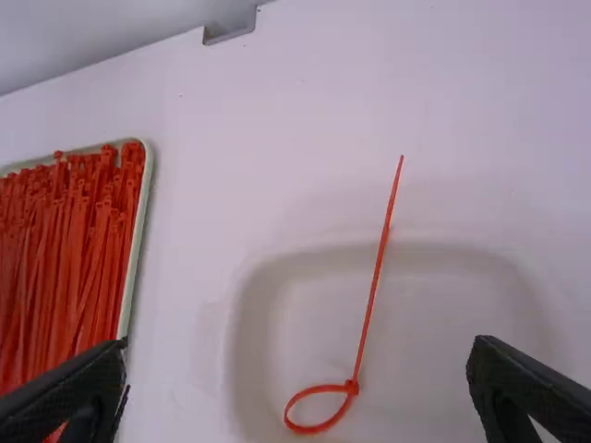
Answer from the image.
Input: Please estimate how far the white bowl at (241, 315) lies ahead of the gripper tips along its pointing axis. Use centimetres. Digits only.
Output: 12.2
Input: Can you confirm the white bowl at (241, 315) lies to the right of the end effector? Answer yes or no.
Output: no
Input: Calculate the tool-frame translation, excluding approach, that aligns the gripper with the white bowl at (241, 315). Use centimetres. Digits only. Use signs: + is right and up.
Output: (-3.8, -8.7)
